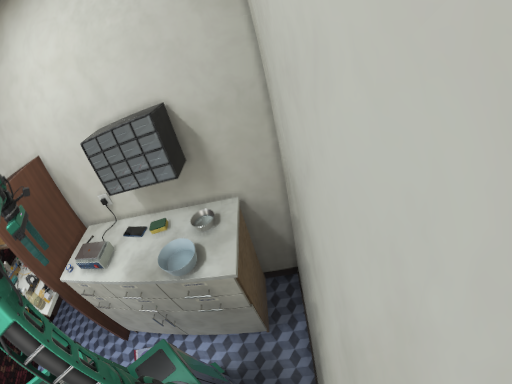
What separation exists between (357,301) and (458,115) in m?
0.160

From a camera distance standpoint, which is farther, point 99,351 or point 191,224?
point 99,351

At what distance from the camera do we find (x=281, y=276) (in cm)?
162.4

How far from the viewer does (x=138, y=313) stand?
1.070 meters

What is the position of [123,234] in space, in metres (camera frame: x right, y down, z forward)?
(-0.738, 0.237, 1.089)

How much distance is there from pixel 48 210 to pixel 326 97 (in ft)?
5.146

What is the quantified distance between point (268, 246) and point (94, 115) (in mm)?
1260

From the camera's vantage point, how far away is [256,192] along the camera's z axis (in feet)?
3.804

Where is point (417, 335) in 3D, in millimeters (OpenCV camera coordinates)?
(67, 59, 62)

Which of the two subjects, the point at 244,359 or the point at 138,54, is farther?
the point at 244,359

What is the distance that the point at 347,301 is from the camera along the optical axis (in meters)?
0.185

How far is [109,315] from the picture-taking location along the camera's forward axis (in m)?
1.150

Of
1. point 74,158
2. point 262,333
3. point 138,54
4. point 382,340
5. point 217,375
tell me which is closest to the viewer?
point 382,340

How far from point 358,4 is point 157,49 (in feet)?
3.055

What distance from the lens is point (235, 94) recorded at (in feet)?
2.817

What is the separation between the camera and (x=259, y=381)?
3.348 feet

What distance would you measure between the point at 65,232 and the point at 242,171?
4.019 feet

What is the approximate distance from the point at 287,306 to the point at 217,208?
34.48 inches

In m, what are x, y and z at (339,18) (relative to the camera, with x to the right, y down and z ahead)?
(0.040, -0.084, 0.081)

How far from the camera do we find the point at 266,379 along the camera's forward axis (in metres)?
1.025

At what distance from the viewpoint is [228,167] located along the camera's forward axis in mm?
1065

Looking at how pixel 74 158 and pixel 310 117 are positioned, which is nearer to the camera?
pixel 310 117

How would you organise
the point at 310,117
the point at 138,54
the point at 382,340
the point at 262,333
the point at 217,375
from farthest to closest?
1. the point at 262,333
2. the point at 217,375
3. the point at 138,54
4. the point at 310,117
5. the point at 382,340
